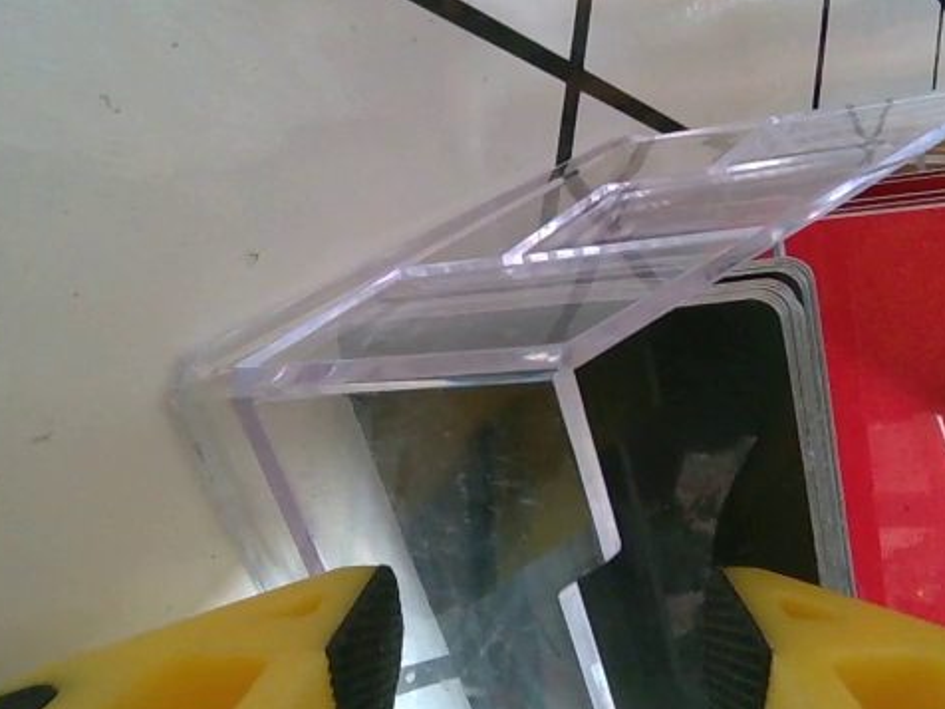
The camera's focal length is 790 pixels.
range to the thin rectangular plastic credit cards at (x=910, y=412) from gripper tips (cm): 6
